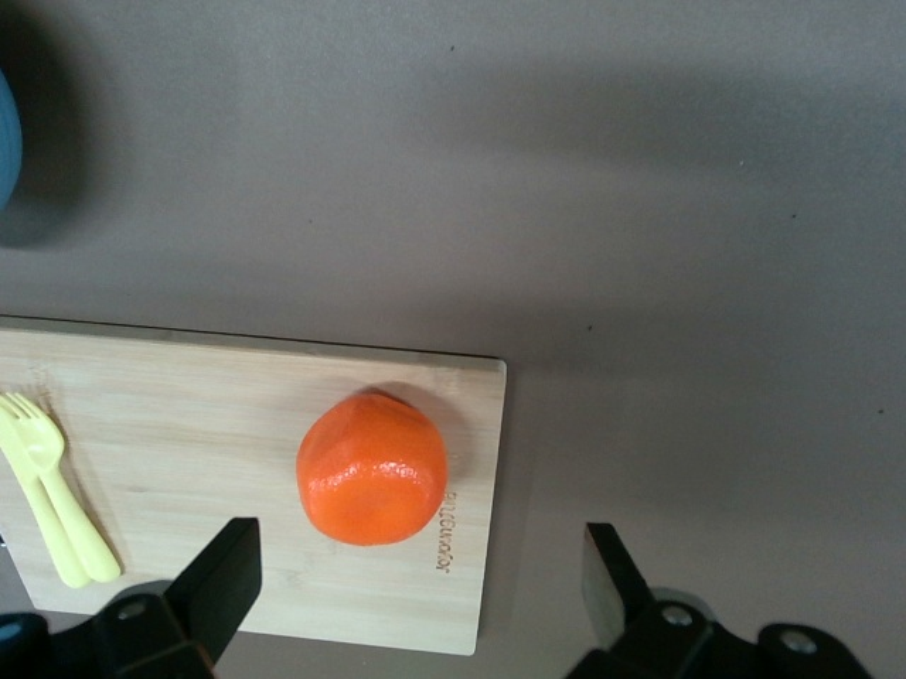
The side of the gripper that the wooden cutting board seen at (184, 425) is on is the left.
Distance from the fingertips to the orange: 9.1 cm.
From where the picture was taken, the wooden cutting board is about 31.4 cm away.
